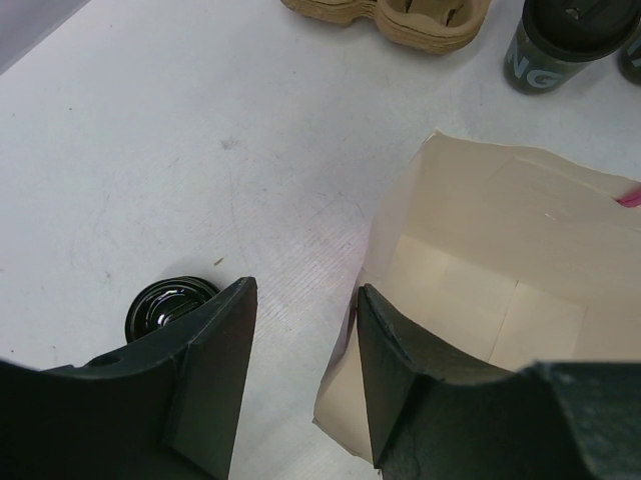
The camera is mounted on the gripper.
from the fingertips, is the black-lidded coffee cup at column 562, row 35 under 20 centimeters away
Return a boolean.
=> False
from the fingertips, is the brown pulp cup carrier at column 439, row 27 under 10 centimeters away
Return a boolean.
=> False
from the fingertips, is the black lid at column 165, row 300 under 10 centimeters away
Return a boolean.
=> False
